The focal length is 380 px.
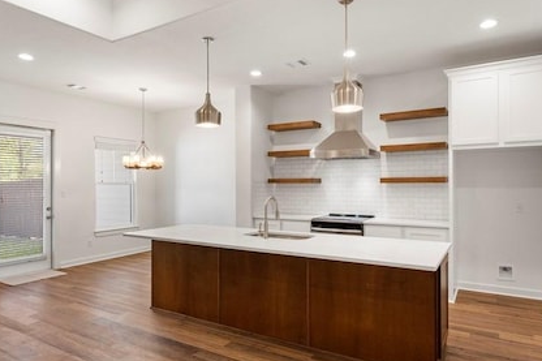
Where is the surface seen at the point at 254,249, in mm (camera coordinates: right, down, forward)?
(-135, 574, 3347)

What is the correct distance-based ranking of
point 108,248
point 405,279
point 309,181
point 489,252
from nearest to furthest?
1. point 405,279
2. point 489,252
3. point 309,181
4. point 108,248

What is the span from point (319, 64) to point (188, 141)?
3.69 meters

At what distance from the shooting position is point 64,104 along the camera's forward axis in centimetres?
652

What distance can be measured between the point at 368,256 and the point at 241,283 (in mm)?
1335

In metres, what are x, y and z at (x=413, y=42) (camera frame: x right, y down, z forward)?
(1.57, -1.52, 4.04)

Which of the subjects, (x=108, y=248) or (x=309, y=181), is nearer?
(x=309, y=181)

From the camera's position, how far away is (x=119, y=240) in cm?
755

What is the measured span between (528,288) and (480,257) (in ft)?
1.92

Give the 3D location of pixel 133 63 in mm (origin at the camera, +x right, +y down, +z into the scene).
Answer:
(-1730, -1492, 4752)

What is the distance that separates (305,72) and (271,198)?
2.25 metres

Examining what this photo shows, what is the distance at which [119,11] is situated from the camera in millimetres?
3854

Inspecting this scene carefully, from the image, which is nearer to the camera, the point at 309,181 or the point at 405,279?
the point at 405,279

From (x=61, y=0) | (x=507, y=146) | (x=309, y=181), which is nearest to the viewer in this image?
(x=61, y=0)

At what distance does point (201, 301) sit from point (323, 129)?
3.31 metres

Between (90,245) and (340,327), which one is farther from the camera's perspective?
(90,245)

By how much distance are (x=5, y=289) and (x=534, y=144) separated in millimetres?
6626

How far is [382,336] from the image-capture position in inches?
118

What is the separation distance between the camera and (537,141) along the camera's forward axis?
3.92 m

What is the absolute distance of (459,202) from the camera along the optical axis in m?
4.96

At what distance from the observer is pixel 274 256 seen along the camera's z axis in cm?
349

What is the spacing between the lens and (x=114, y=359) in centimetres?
325

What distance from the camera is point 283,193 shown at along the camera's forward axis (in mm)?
6501
